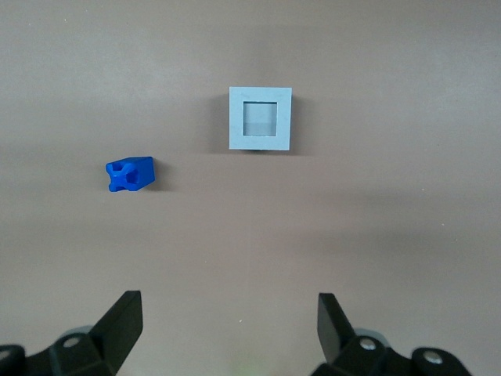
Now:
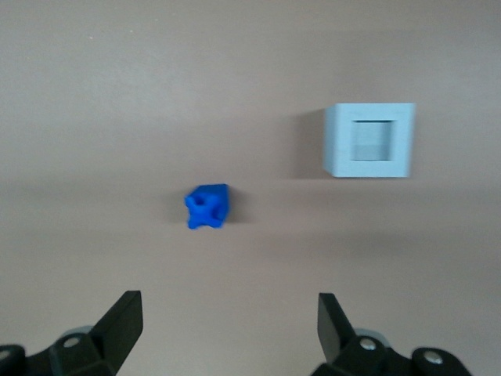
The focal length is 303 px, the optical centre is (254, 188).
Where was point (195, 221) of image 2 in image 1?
[114, 185]
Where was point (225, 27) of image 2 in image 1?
[147, 19]
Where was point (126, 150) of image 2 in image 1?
[64, 125]
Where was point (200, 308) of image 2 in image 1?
[133, 266]
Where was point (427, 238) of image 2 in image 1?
[326, 207]
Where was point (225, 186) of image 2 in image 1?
[151, 158]
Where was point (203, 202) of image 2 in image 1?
[121, 168]
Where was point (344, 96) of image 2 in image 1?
[250, 82]
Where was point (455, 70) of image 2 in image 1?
[343, 62]
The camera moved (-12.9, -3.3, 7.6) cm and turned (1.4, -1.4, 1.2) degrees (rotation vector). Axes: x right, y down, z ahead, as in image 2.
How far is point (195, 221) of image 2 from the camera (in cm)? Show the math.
Match in image 1: (114, 185)
Lens distortion: small
With the camera's turn undone = (114, 185) rotated by (-1.4, 1.4, -1.2) degrees = (123, 195)
Shift in x = 123 - 195 = -72 px
Pixels from centre = 123 - 254 = -131 px
Depth = (focal length * move right - pixels from centre * move ahead) / shift = (303 * (-12.9) - (-131) * 7.6) / (-72) = (-3908.7 - (-995.6)) / (-72) = -2913.1 / (-72) = 40.5 cm
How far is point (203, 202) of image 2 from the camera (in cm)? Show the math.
Match in image 1: (121, 168)
Lens distortion: small
With the camera's turn undone = (121, 168) rotated by (-1.4, 1.4, -1.2) degrees = (130, 178)
Shift in x = 130 - 203 = -73 px
Pixels from centre = 130 - 254 = -124 px
Depth = (focal length * move right - pixels from centre * move ahead) / shift = (303 * (-12.9) - (-124) * 7.6) / (-73) = (-3908.7 - (-942.4)) / (-73) = -2966.3 / (-73) = 40.6 cm
